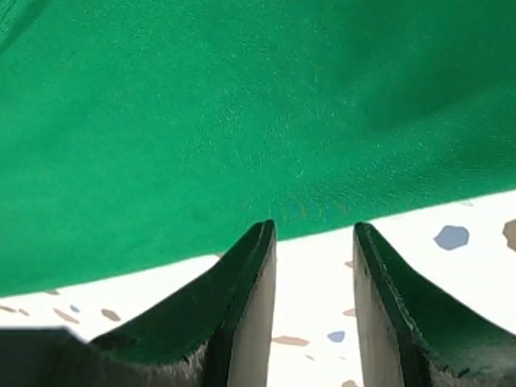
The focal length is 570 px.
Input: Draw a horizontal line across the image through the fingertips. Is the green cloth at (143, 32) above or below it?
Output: In the image, the green cloth at (143, 32) is above the fingertips.
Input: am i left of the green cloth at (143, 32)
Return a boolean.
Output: False
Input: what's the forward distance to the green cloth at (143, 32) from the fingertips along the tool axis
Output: I'd say 49 millimeters.
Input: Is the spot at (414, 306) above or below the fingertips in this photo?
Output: In the photo, the spot at (414, 306) is below the fingertips.
